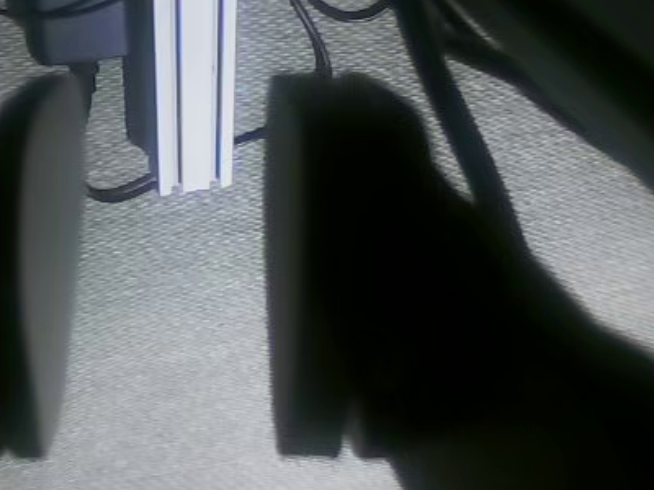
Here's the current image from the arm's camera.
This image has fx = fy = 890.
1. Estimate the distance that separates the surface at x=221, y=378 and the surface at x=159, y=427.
About 0.097 metres
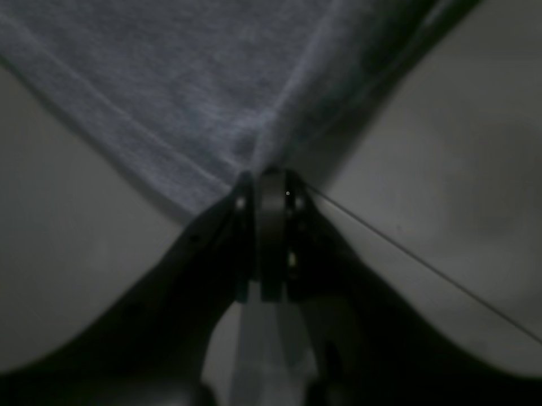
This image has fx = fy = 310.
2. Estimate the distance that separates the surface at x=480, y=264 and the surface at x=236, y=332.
About 0.102 metres
